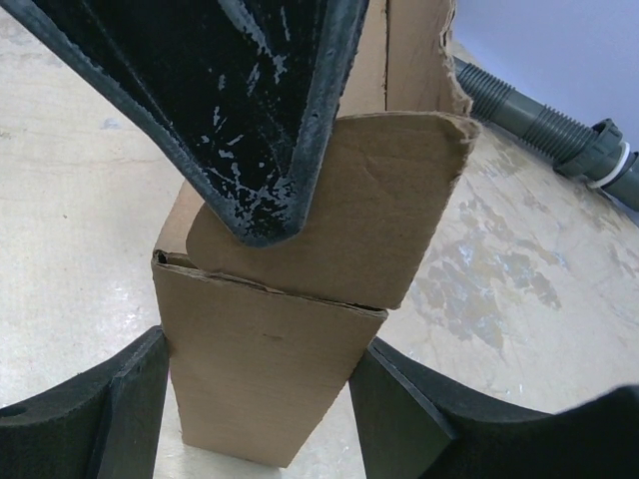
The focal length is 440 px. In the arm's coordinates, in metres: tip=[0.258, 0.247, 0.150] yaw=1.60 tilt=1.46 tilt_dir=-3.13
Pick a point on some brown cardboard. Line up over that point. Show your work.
Brown cardboard: at (396, 154)
Going straight down, the gripper lands at: (214, 428)
Offset right in the picture ≈ 0.007 m
Offset up in the picture ≈ -0.010 m (as if seen from straight overhead; perspective puts the point's pixel above the landing spot)
Picture right, in the arm's axes = (cos(yaw), sin(yaw)) = (cos(1.60), sin(1.60)) = (-0.029, 1.000)
Picture up, in the arm's axes = (-sin(yaw), cos(yaw)) = (-1.000, -0.029)
Move = offset right × picture right + offset up × picture up = 0.007 × (-0.029, 1.000) + (-0.010) × (-1.000, -0.029) = (0.010, 0.007) m
Goal = tip + move = (0.258, 0.247) + (0.010, 0.007) = (0.268, 0.254) m
Length of the move = √(0.010² + 0.007²) = 0.012 m
Lined up before moving (within 0.02 m)? 0.012 < 0.02, so yes
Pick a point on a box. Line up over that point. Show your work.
Box: at (274, 314)
Going straight down, the gripper lands at: (214, 428)
Offset right in the picture ≈ -0.002 m
Offset up in the picture ≈ -0.014 m (as if seen from straight overhead; perspective puts the point's pixel above the landing spot)
Picture right, in the arm's axes = (cos(yaw), sin(yaw)) = (cos(1.60), sin(1.60)) = (-0.029, 1.000)
Picture up, in the arm's axes = (-sin(yaw), cos(yaw)) = (-1.000, -0.029)
Move = offset right × picture right + offset up × picture up = -0.002 × (-0.029, 1.000) + (-0.014) × (-1.000, -0.029) = (0.014, -0.002) m
Goal = tip + move = (0.258, 0.247) + (0.014, -0.002) = (0.272, 0.245) m
Length of the move = √(0.014² + (-0.002)²) = 0.014 m
Lined up before moving (within 0.02 m)? 0.014 < 0.02, so yes
